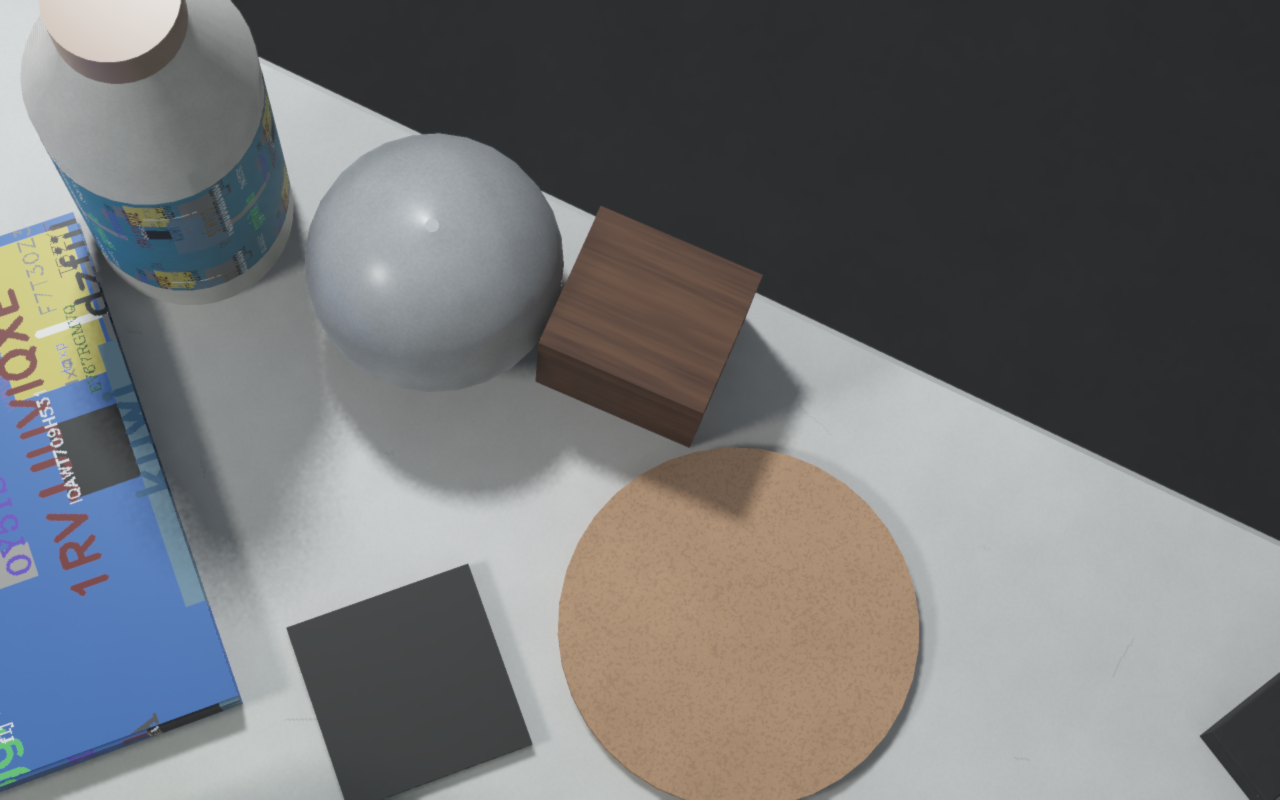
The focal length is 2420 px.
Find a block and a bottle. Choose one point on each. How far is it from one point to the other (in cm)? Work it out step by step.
Block: at (645, 326), depth ≈ 61.5 cm
Bottle: at (162, 140), depth ≈ 54.2 cm
Difference in the image plane ≈ 11.6 cm
Depth difference = 61.5 - 54.2 = 7.3 cm
Straight-line distance = √(difference in the image plane² + depth difference²) = √(11.6² + 7.3²) = 13.7 cm
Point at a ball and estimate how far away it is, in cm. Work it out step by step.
Pixel: (434, 263)
Opposite edges: (380, 379), (486, 146)
Apparent size = √((486 - 380)² + (379 - 146)²) = 256 px
Real size ≈ 6.5 cm
Depth = focal length × real size / apparent size = 2420 × 6.5 / 256 = 61.4 cm
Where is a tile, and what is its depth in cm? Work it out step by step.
Pixel: (409, 686)
Opposite edges: (317, 719), (500, 655)
Apparent size = √((500 - 317)² + (719 - 655)²) = 194 px
Real size ≈ 5.0 cm
Depth = focal length × real size / apparent size = 2420 × 5.0 / 194 = 62.4 cm
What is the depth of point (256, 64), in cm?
55.9
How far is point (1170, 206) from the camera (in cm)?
142.9
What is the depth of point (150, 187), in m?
0.554
